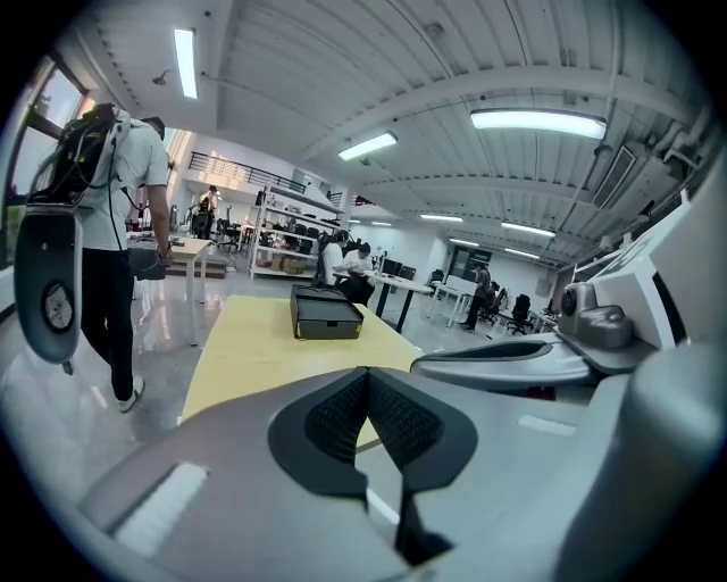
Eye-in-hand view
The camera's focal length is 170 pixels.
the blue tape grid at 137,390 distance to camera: Blue tape grid not visible.
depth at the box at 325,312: 0.90 meters.
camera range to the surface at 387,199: 8.12 meters.
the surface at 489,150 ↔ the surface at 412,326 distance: 4.94 meters.
